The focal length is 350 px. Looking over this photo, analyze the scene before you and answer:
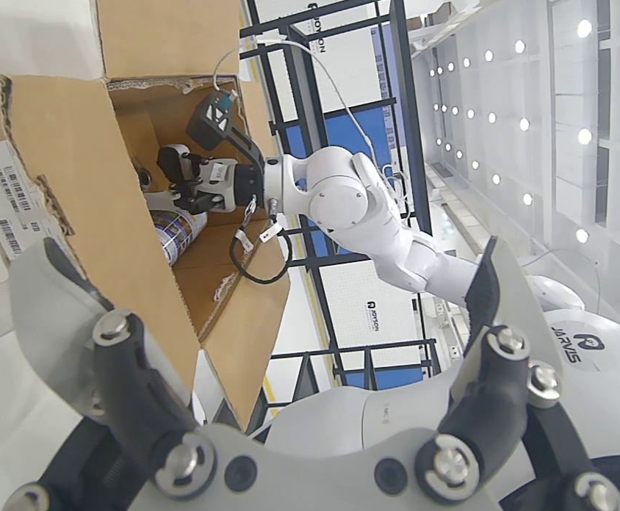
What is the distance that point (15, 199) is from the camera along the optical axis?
28.1 centimetres

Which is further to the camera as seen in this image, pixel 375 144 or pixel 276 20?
pixel 375 144

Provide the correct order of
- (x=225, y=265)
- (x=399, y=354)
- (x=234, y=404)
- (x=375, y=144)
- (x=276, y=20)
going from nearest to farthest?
(x=234, y=404)
(x=225, y=265)
(x=276, y=20)
(x=375, y=144)
(x=399, y=354)

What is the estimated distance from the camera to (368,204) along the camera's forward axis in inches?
17.65

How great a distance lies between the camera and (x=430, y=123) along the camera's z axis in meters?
6.196

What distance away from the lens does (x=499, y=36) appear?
4997 mm

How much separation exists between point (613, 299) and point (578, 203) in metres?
1.326

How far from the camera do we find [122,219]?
0.213m

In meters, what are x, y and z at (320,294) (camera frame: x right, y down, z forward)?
(0.116, 0.415, 3.872)

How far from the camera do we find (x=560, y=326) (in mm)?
482

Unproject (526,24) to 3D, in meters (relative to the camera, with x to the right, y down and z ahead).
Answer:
(3.066, -3.254, 4.514)

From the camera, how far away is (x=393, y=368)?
4002mm

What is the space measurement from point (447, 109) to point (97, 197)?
6890 millimetres

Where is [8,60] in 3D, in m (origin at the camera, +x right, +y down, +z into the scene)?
(-0.299, -0.191, 0.320)

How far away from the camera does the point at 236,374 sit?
373 mm

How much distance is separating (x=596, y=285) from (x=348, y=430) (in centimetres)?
534.2

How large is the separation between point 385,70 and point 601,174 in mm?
3415

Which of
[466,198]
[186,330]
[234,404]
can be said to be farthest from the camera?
[466,198]

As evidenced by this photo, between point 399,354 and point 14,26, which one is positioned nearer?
point 14,26

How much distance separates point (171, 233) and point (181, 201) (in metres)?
0.046

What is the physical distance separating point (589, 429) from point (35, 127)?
534 millimetres

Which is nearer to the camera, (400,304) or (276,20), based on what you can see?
(276,20)

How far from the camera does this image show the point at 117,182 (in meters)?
0.215
